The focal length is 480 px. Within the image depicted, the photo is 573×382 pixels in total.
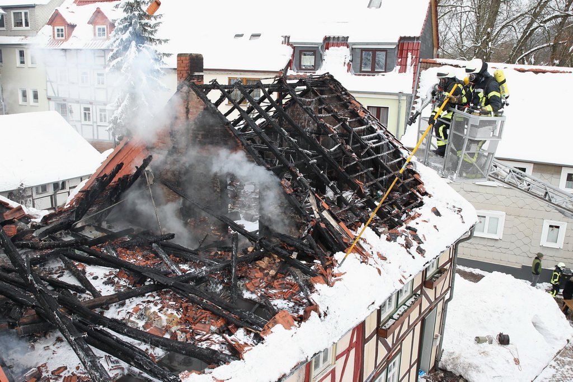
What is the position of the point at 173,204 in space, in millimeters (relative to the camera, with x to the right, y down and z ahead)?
(-2132, 265, 9055)

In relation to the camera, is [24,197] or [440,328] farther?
[24,197]

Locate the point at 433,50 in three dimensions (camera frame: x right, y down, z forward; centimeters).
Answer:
(751, -719, 2441)

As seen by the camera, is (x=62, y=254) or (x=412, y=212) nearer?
(x=62, y=254)

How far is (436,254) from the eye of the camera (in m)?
8.46

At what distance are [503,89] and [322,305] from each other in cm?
604

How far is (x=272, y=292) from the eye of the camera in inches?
256

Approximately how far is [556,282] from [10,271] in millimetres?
16247

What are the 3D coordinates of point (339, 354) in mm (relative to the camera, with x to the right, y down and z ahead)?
(822, 2540, 7445)

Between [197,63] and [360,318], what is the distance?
5942mm

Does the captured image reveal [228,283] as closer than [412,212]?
Yes

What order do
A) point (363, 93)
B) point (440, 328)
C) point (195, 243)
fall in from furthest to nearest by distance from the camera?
point (363, 93), point (440, 328), point (195, 243)

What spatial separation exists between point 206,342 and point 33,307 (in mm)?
1990

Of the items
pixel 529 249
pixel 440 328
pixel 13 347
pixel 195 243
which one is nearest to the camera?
pixel 13 347

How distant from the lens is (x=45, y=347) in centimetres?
529

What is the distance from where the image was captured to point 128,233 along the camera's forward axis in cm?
817

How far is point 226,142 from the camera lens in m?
8.38

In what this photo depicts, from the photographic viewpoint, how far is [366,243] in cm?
779

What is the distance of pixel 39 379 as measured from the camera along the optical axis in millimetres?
4828

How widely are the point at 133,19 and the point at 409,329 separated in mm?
16278

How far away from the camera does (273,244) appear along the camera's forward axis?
750cm

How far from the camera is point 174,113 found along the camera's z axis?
353 inches

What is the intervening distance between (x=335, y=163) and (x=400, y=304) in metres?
3.08
